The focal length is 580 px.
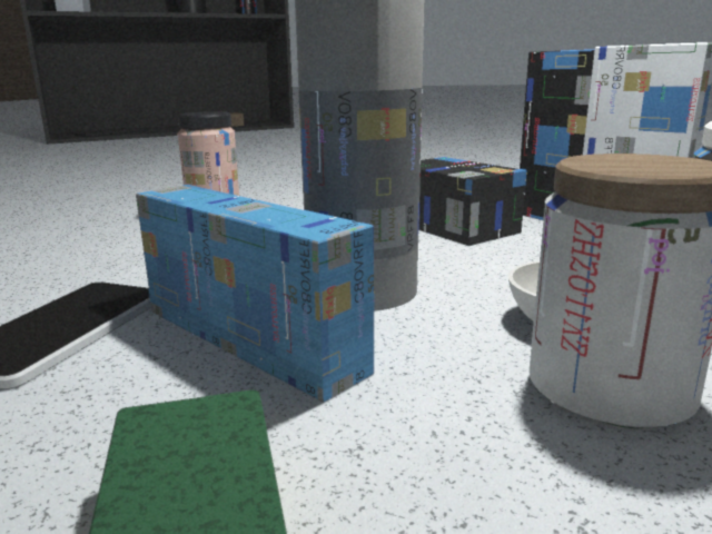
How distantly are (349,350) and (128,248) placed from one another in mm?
355

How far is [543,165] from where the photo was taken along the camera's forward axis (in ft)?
2.119

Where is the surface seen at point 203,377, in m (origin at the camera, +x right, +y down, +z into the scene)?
(-0.090, 0.065, 0.337)

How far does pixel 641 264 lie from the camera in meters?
0.254

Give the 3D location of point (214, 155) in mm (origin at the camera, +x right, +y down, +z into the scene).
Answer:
(-153, -120, 620)

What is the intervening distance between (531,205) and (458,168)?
0.385 feet

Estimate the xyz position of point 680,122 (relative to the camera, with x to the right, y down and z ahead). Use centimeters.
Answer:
(27.6, -12.3, 50.1)

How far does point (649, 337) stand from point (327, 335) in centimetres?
15.1

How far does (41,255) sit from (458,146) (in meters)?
0.913

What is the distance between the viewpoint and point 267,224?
1.029 ft

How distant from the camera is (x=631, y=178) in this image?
9.85 inches

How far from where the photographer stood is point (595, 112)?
1.787 feet

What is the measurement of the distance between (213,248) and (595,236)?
0.691 feet

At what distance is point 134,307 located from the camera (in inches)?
16.43

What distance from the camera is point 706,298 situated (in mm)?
262

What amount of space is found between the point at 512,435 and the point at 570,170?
12.9cm

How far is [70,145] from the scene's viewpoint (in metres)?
1.406

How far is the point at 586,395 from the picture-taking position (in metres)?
0.284
